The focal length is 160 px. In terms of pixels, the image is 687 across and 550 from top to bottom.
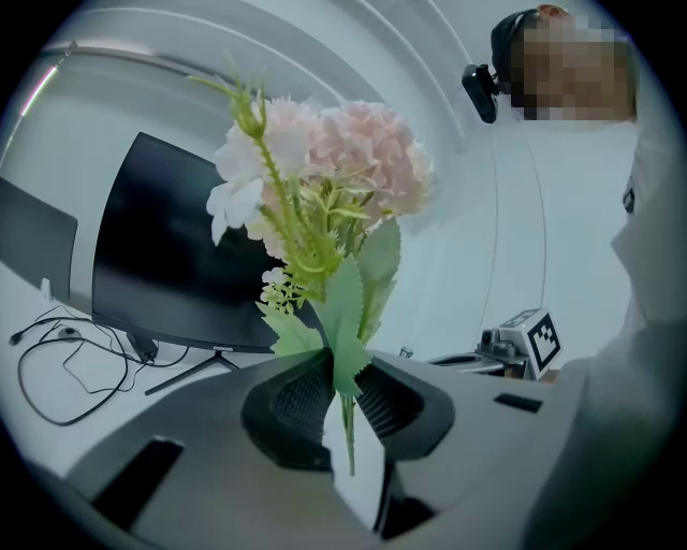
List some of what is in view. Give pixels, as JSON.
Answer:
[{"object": "stems", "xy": [347, 424]}, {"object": "blooms", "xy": [333, 177]}]

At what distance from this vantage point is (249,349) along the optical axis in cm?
34.5

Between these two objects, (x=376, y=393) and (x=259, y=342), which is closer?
(x=376, y=393)

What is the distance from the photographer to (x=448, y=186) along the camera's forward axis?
3.413 feet

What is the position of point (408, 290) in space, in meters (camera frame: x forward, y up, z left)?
(1.070, -0.117, -0.444)

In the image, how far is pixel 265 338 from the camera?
36.7 cm

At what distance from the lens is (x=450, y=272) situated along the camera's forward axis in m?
0.924

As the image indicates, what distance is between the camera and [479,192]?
2.862 feet

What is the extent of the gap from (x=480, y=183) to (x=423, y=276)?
823mm

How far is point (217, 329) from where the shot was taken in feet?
0.938

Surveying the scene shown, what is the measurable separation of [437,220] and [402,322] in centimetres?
77.0

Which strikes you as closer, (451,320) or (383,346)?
(451,320)

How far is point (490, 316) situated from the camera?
698 mm

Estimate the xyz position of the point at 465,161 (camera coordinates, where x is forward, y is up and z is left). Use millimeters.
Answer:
(978, 912, -986)

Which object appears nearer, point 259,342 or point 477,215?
point 259,342

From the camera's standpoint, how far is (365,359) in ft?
0.266

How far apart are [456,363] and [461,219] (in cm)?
111.1

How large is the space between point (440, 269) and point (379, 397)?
1.089 m
